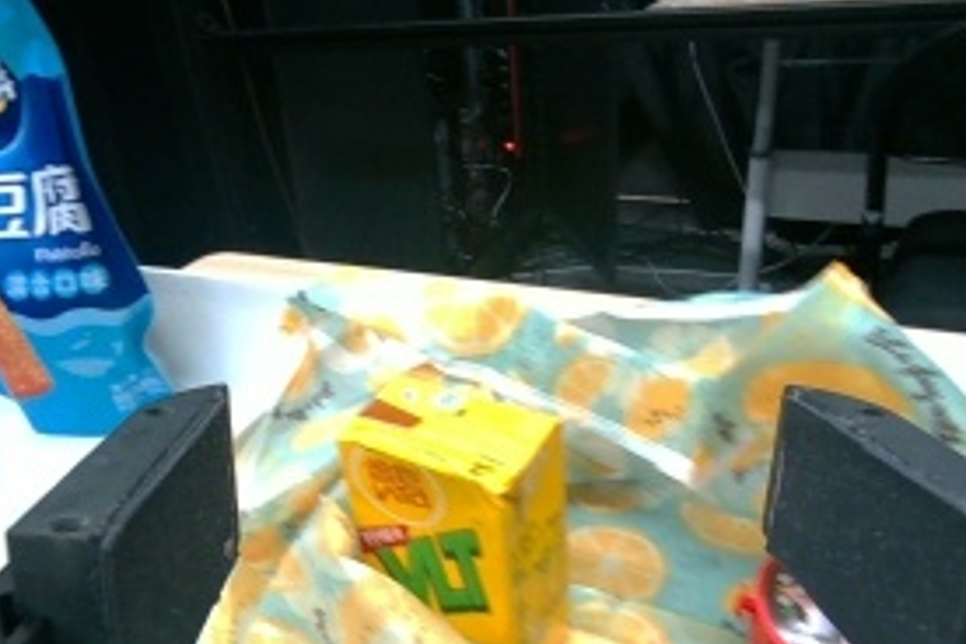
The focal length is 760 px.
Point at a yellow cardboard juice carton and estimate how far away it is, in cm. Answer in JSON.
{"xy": [456, 502], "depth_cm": 23.0}
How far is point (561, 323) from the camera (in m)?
0.303
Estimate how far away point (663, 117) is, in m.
2.025
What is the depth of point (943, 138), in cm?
83.0
